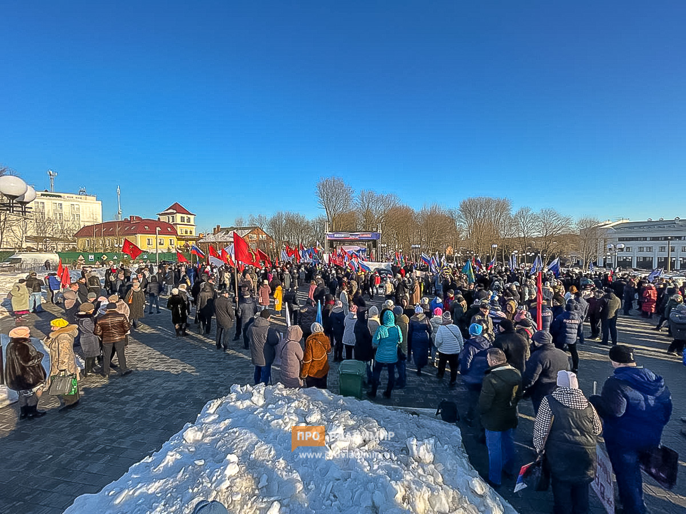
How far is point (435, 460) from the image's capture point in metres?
3.87

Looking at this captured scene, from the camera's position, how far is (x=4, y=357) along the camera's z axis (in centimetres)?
602

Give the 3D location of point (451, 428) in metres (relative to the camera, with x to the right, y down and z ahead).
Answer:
(1.63, 2.57, 5.13)

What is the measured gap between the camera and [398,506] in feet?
10.3

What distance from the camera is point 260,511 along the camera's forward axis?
3180 mm

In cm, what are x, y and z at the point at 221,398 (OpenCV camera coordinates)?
(-198, 232, 558)

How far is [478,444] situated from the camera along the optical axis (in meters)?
5.13

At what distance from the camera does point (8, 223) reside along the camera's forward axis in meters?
33.2

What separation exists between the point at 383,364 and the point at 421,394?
3.44 feet

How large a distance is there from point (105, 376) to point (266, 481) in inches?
255

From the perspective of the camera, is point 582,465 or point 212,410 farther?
point 212,410

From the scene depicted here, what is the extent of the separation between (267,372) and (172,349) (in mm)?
4740

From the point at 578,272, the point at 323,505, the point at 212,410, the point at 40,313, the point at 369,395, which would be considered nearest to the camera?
the point at 323,505

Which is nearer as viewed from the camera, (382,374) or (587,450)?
(587,450)

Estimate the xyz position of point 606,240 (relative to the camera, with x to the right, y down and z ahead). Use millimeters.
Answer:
(48581, -3105, 62969)

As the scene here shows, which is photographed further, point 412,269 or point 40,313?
point 412,269

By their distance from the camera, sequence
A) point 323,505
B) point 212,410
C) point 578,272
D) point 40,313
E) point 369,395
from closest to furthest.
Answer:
point 323,505, point 212,410, point 369,395, point 40,313, point 578,272

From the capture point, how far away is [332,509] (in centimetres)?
319

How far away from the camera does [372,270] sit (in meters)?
25.6

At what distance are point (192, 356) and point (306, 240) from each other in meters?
57.8

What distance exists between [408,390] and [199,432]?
168 inches

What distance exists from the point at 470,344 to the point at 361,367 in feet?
6.40

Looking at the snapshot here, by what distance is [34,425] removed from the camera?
566 cm
